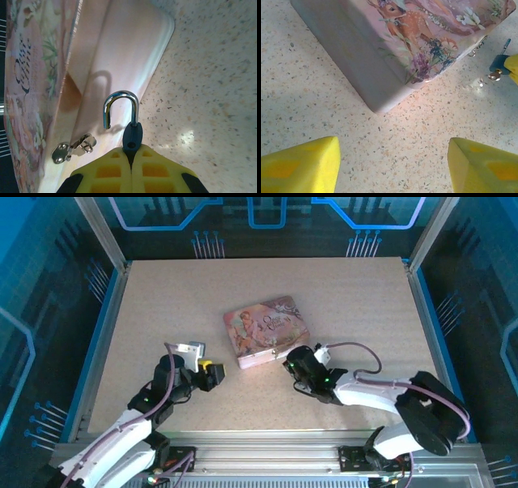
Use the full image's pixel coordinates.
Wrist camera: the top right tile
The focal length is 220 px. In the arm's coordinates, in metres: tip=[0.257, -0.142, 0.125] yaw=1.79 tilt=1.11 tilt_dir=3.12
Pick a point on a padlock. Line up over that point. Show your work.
Padlock: pixel (497, 65)
Where the gripper would land: (334, 177)
Gap right in the image: about 0.172 m
Gap up in the image: about 0.132 m
Image right, in the arm's axes = (cos(yaw), sin(yaw)) = (cos(1.79), sin(1.79)) = (-0.217, 0.976)
Image up, in the arm's axes = (-sin(yaw), cos(yaw)) = (-0.976, -0.217)
Move = gap right * image right + gap up * image up = 0.172 * (-0.217, 0.976) + 0.132 * (-0.976, -0.217) = (-0.166, 0.139) m
Goal = tip + move = (0.257, -0.142) + (-0.166, 0.139) = (0.091, -0.003) m
Length of the move = sqrt((-0.166)^2 + 0.139^2) = 0.217 m
Lined up to begin with (within 0.02 m)? 0.217 >= 0.02, so no
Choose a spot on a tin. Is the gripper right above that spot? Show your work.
Tin: pixel (396, 8)
Where the gripper would land: (334, 177)
Gap right in the image: about 0.014 m
Gap up in the image: about 0.124 m
Image right, in the arm's axes = (cos(yaw), sin(yaw)) = (cos(1.79), sin(1.79)) = (-0.217, 0.976)
Image up, in the arm's axes = (-sin(yaw), cos(yaw)) = (-0.976, -0.217)
Move = gap right * image right + gap up * image up = 0.014 * (-0.217, 0.976) + 0.124 * (-0.976, -0.217) = (-0.124, -0.013) m
Goal = tip + move = (0.257, -0.142) + (-0.124, -0.013) = (0.133, -0.155) m
Length of the move = sqrt((-0.124)^2 + (-0.013)^2) = 0.125 m
Lined up (within 0.02 m)? 0.125 >= 0.02, so no
